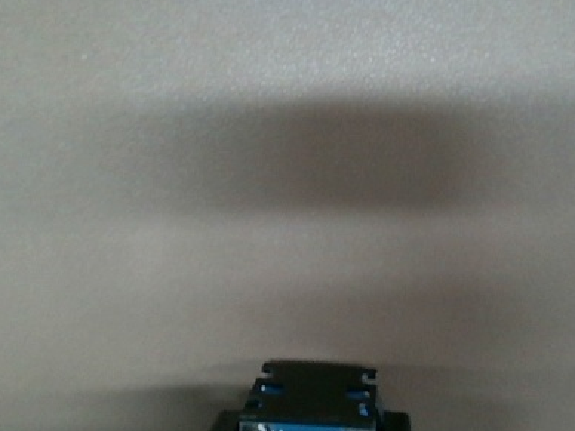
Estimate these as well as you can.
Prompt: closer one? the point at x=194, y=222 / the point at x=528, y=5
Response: The point at x=528, y=5 is in front.

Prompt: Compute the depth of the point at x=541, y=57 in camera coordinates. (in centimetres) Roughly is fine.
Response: The point at x=541, y=57 sits about 14 cm away.

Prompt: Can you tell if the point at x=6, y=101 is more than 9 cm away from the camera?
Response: Yes.

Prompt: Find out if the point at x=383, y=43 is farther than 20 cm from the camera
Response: No.

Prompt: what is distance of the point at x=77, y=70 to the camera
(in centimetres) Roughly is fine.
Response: Estimated at 16 cm.

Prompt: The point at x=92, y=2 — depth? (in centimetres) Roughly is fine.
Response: It's about 15 cm away.

